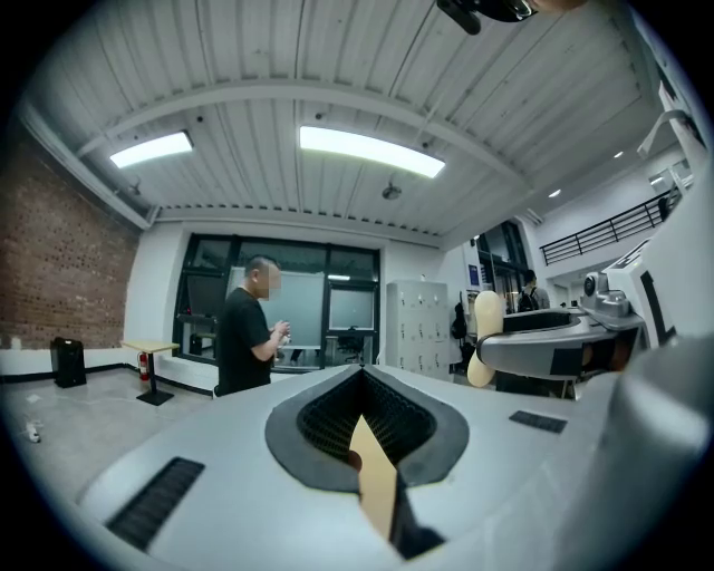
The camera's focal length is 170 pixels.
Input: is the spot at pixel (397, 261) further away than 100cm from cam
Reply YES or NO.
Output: YES
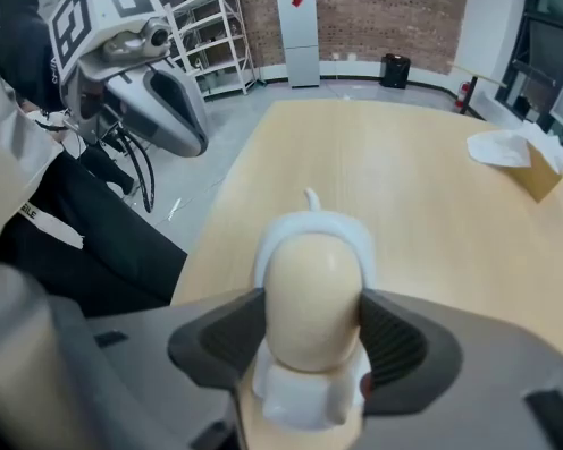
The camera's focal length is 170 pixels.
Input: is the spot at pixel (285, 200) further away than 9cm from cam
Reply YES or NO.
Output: YES
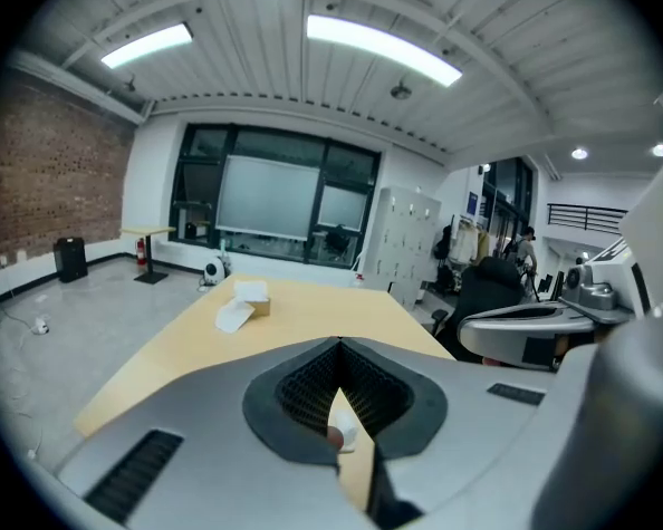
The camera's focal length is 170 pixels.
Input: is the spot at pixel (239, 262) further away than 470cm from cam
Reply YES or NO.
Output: NO
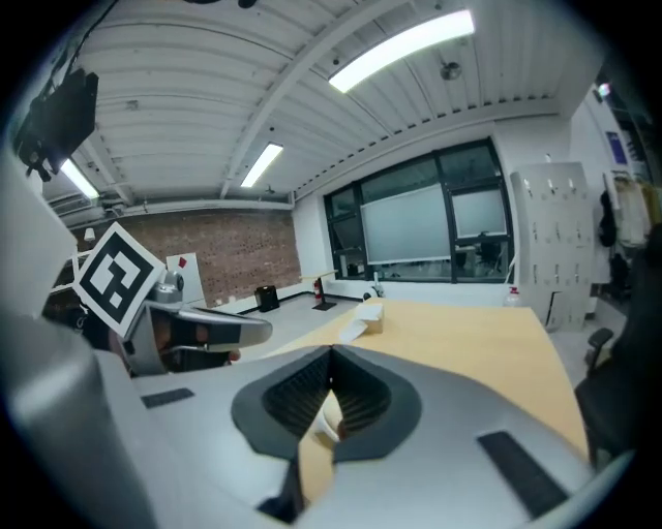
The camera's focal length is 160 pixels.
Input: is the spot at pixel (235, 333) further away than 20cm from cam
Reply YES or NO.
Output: NO
